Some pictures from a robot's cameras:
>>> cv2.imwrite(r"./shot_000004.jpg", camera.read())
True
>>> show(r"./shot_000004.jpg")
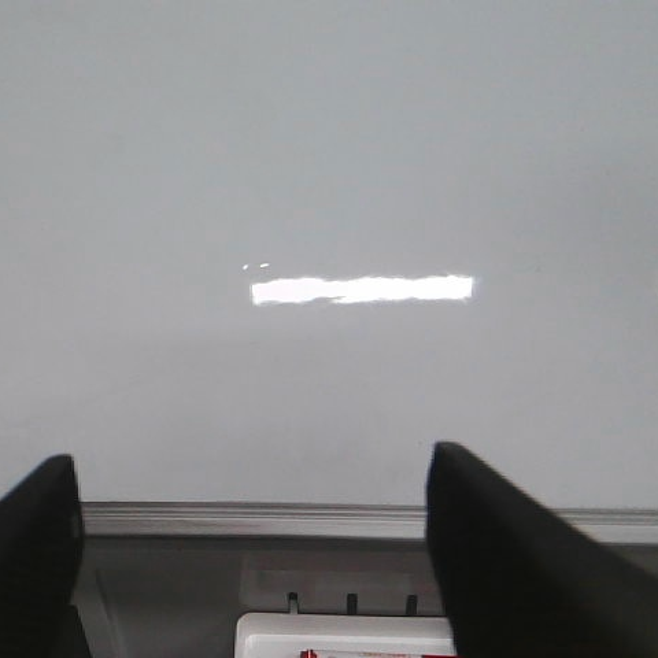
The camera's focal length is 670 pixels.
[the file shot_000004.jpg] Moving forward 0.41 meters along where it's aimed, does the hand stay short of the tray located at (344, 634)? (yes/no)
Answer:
no
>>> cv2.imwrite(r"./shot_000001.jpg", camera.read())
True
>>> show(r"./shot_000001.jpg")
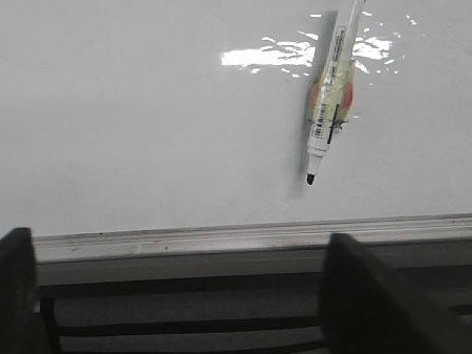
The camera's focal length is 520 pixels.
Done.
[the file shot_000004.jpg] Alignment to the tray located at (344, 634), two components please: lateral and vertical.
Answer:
0.063 meters to the right and 0.289 meters down should do it.
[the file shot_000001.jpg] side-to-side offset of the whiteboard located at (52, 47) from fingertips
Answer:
0.088 meters to the left, more or less.
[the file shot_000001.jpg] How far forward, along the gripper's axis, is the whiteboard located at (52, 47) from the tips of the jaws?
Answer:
0.273 meters in the pointing direction.
